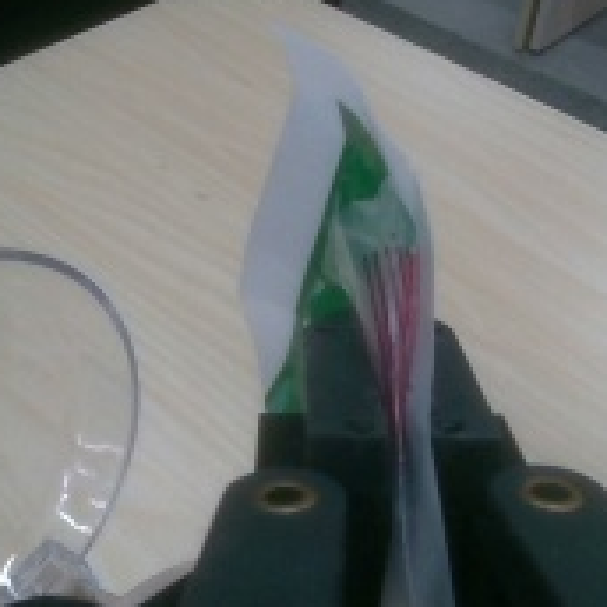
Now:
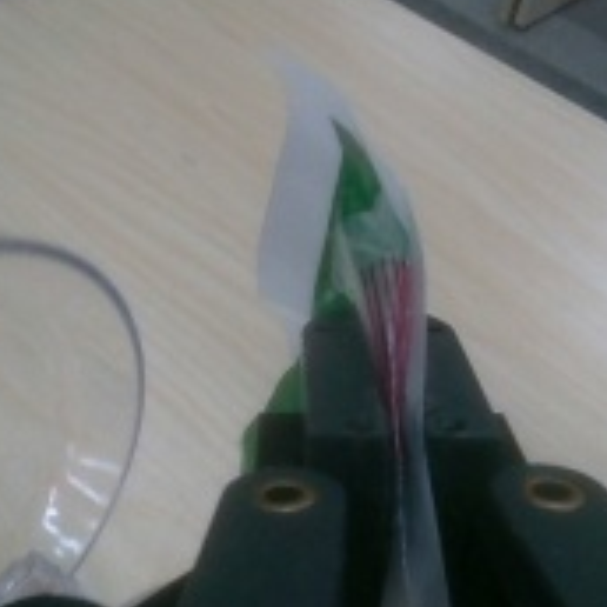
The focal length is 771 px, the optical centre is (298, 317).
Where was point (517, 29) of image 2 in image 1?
[532, 54]
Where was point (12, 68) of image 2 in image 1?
[35, 123]
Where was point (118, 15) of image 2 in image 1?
[131, 68]
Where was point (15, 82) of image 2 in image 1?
[39, 136]
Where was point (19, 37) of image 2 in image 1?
[41, 94]
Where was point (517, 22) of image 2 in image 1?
[531, 47]
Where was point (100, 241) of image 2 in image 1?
[120, 276]
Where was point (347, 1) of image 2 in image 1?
[348, 38]
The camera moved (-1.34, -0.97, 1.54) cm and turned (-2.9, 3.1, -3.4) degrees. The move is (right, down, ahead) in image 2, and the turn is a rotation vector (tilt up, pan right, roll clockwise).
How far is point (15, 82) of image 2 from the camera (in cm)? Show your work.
In image 1: (39, 136)
Lens distortion: small
Corrected for the turn = (39, 136) rotated by (2.9, -3.1, 3.4) degrees = (1, 73)
Disparity in x = 1 - 15 = -14 px
Pixels from centre = 1 - 298 = -297 px
Depth = (focal length × move right - pixels from centre × move ahead) / disparity = (771 × (-1.34) - (-297) × 1.54) / (-14) = (-1033.14 - (-457.38)) / (-14) = -575.76 / (-14) = 41.1 cm
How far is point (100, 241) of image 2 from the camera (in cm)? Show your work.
In image 1: (120, 276)
Lens distortion: small
Corrected for the turn = (120, 276) rotated by (2.9, -3.1, 3.4) degrees = (79, 224)
Disparity in x = 79 - 100 = -21 px
Pixels from centre = 79 - 298 = -219 px
Depth = (focal length × move right - pixels from centre × move ahead) / disparity = (771 × (-1.34) - (-219) × 1.54) / (-21) = (-1033.14 - (-337.26)) / (-21) = -695.88 / (-21) = 33.1 cm
